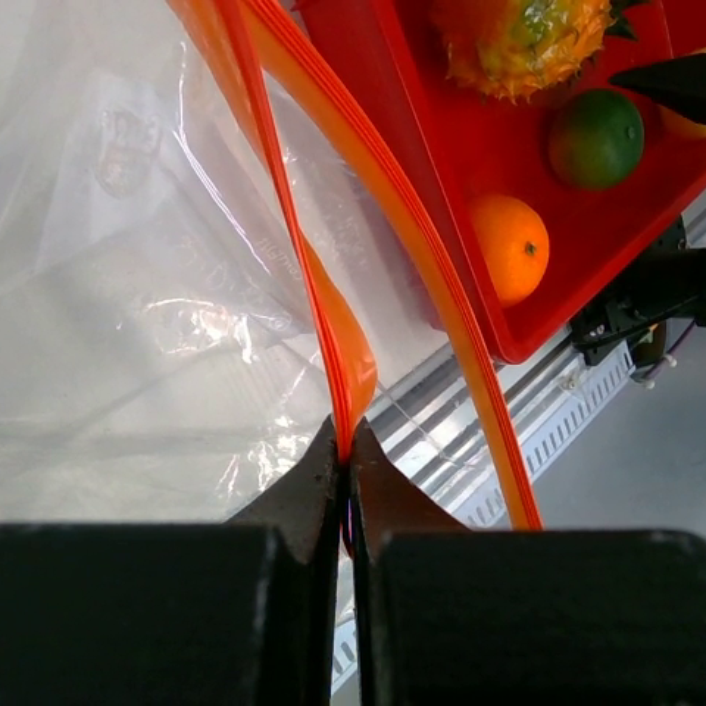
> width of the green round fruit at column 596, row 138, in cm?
6.9 cm or so.
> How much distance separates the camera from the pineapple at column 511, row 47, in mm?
325 mm.
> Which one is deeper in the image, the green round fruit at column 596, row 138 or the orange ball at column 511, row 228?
Farther: the green round fruit
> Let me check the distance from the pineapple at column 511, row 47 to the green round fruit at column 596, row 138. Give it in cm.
About 13.6 cm.
